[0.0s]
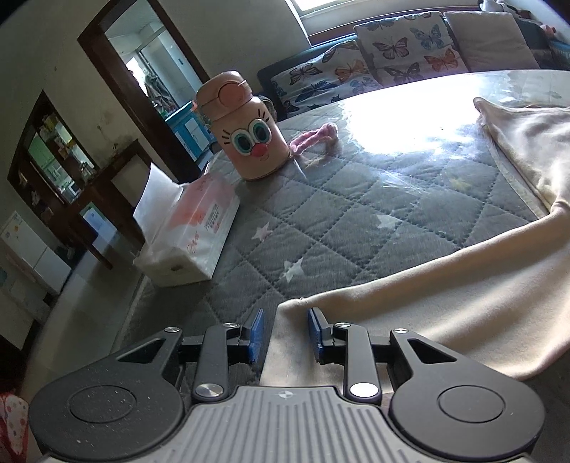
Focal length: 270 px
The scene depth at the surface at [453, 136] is 9.3 in.
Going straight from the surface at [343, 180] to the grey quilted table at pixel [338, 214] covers 2.0 in.
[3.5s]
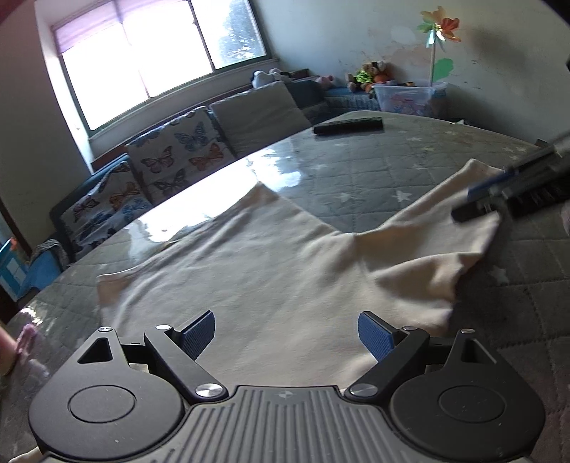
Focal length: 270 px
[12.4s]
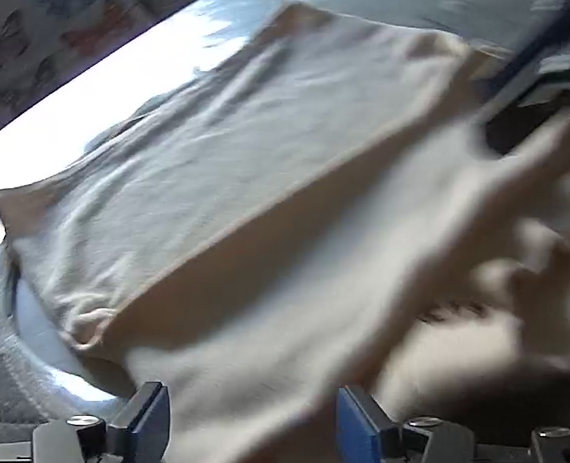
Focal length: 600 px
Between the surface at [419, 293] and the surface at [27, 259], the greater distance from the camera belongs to the surface at [27, 259].
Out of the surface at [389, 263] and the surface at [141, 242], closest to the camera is the surface at [389, 263].
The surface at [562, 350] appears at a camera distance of 6.4 in.
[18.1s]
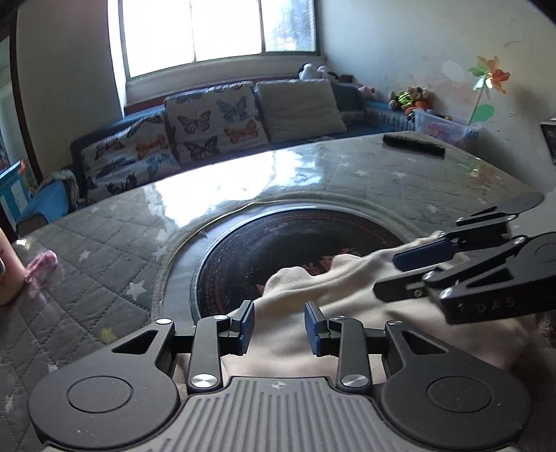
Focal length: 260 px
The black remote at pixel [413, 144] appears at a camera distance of 20.8 in.
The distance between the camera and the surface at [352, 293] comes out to 7.8 in.
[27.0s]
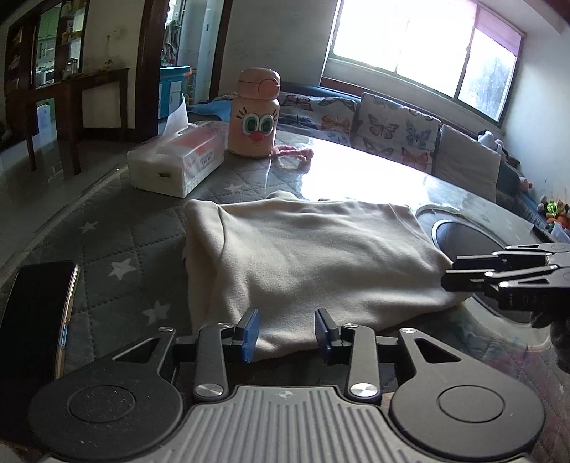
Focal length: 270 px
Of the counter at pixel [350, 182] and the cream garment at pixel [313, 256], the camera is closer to the cream garment.
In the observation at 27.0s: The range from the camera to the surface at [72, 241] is 8.1 in.
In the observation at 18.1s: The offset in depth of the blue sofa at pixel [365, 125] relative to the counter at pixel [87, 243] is 60.4 in.
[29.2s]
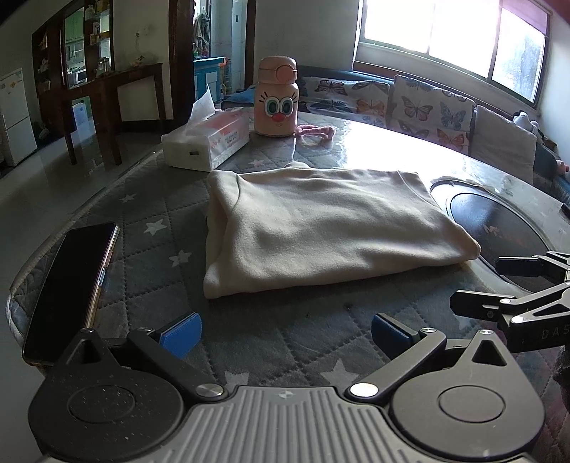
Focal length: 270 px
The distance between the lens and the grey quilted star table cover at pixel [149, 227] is 10.0 in.
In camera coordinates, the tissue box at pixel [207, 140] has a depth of 12.1 in.
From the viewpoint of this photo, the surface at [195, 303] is 7.6 in away.
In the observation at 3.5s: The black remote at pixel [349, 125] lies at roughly 20.7 in from the camera.
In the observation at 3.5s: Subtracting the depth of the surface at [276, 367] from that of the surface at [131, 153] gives 47.8 in.
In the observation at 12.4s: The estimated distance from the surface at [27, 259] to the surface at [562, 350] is 11.1 in.
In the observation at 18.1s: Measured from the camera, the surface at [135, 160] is 50.0 in away.
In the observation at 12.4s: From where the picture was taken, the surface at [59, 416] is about 8.9 in away.
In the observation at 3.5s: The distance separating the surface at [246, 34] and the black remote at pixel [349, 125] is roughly 104.0 in.
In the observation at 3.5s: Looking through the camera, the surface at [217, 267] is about 11.0 in away.
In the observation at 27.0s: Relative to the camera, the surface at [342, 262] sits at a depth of 8.6 in.
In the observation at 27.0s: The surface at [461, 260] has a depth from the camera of 8.7 in.
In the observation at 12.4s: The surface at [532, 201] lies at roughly 8.1 in from the camera.
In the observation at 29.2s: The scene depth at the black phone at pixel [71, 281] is 7.1 in.
